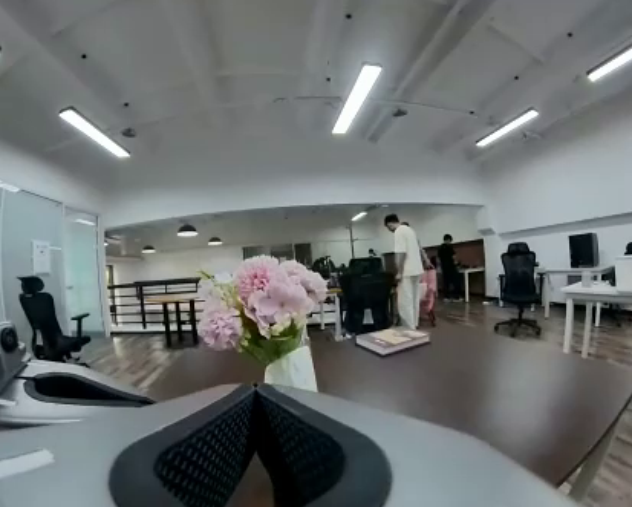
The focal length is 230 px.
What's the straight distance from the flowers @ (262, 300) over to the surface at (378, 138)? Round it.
4.7 meters
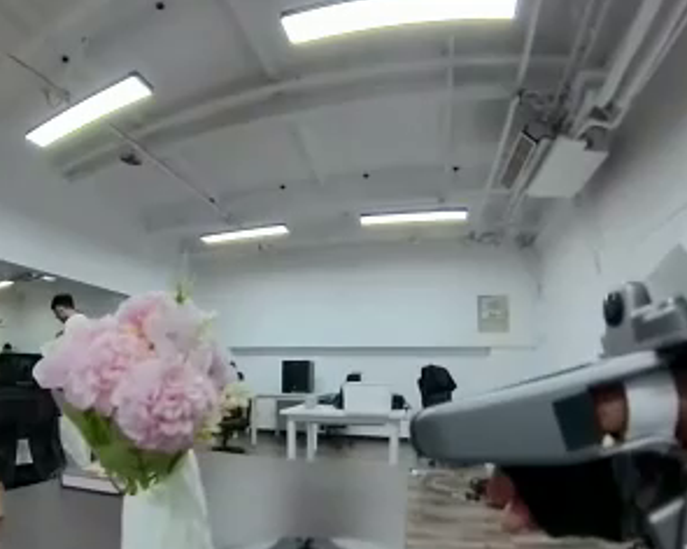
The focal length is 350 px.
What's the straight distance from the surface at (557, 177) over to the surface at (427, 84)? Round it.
1.4 meters
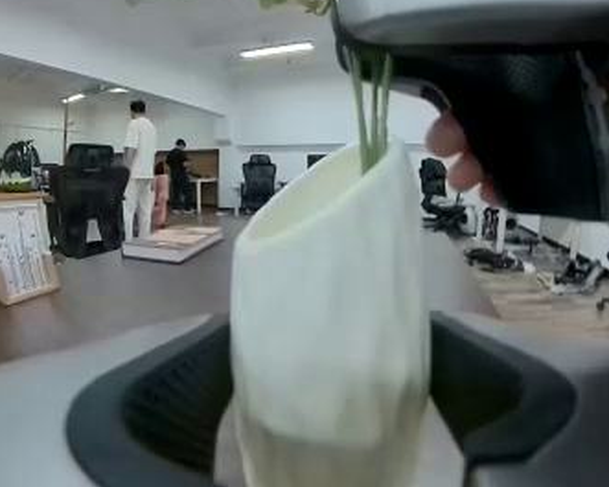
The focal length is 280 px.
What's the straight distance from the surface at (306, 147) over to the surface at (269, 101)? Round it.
1.2 meters
